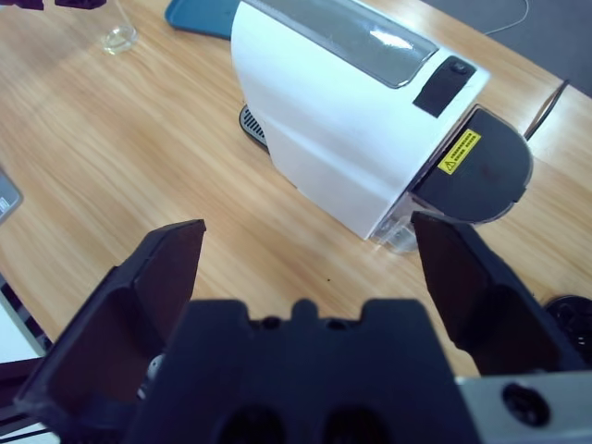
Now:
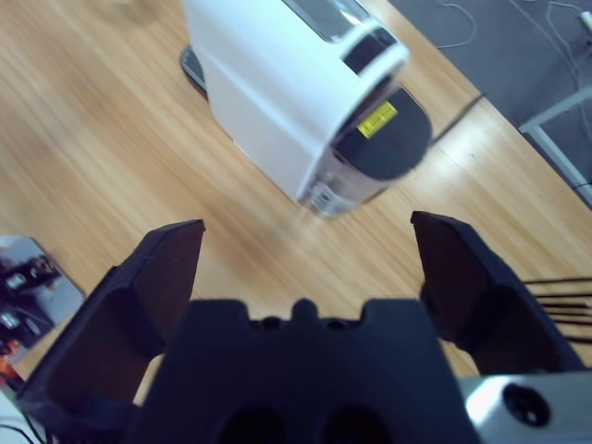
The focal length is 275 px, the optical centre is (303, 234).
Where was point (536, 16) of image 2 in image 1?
out of view
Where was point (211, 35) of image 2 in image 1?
[269, 102]
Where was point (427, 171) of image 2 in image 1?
hidden
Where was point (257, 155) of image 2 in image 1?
[323, 200]
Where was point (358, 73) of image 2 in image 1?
[438, 116]
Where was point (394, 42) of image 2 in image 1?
[472, 69]
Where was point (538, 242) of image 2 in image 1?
out of view
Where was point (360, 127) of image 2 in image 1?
[440, 164]
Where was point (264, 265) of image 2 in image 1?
[343, 312]
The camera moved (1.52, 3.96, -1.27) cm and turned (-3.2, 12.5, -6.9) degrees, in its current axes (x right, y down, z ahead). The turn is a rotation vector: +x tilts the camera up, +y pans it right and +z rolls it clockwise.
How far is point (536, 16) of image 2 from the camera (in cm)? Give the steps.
Same point in image 1: out of view, so can't triangulate
Depth ≈ 183.5 cm
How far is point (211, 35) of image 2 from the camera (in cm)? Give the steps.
Same point in image 1: (269, 102)
Lens distortion: small
Without the rotation = (269, 102) rotated by (3.2, -12.5, 6.9) degrees = (222, 69)
Shift in y = 69 − 35 = 34 px
Pixels from centre = 69 − 234 = -165 px
Depth = (focal length × move down − pixels from centre × move ahead) ÷ shift = (275 × 3.96 − (-165) × (-1.27)) ÷ 34 = (1089 − 209.55) ÷ 34 = 879.45 ÷ 34 = 25.9 cm
